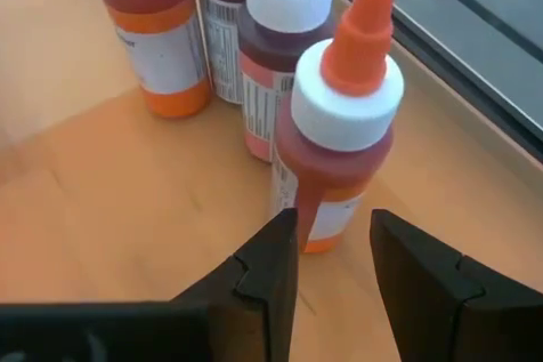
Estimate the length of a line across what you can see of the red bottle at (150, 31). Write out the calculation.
Real size ≈ 3.2 cm
Opposite edges: (119, 37), (198, 23)
Apparent size = √((198 - 119)² + (37 - 23)²) = 80 px
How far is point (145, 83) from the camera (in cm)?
17.3
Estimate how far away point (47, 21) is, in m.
0.221
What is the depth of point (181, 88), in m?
0.177
